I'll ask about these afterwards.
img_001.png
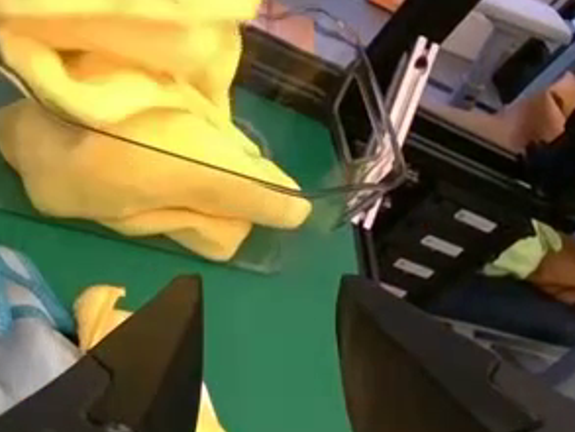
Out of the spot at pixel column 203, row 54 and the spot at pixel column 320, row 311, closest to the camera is the spot at pixel column 203, row 54.
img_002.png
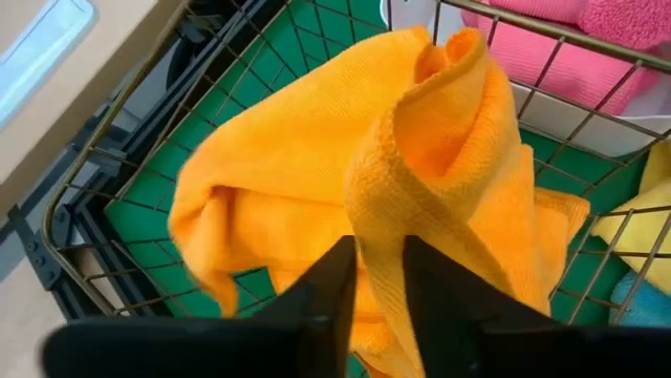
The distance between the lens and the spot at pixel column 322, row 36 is three hundred seventeen millimetres.
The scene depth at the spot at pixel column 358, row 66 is one hundred thirty-eight millimetres.
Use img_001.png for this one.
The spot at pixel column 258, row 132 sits four hundred ninety-seven millimetres from the camera.
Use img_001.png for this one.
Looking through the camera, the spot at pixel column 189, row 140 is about three hundred twenty-four millimetres away.
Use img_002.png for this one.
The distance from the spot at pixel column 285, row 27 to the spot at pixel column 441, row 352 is three hundred forty-three millimetres.
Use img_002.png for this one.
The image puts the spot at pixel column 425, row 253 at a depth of ninety millimetres.
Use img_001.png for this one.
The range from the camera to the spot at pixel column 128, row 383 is sixty-six millimetres.
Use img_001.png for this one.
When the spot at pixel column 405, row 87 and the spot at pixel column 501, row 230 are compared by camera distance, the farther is the spot at pixel column 501, row 230.
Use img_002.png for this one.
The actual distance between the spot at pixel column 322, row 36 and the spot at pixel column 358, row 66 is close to two hundred four millimetres.
